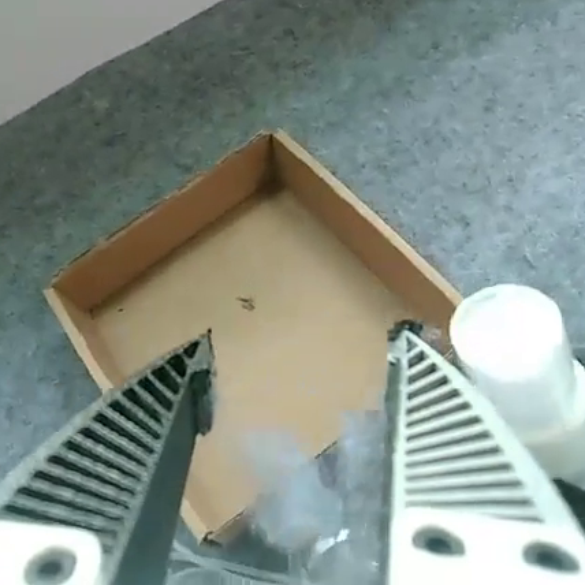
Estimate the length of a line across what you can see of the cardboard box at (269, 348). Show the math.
True size ≈ 15.0 cm
Edge pixels: (148, 211), (339, 428)
Size in the image = √((339 − 148)² + (428 − 211)²) = 289 px
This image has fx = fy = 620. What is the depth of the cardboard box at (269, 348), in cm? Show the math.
Distance from the camera = focal length × true size ÷ size in the image = 620 × 15.0 ÷ 289 = 32.2 cm
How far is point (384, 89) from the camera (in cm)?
39.6
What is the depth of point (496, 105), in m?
0.37
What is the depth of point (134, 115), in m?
0.43
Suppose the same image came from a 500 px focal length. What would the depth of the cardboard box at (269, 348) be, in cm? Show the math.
Distance from the camera = focal length × true size ÷ size in the image = 500 × 15.0 ÷ 289 = 26.0 cm
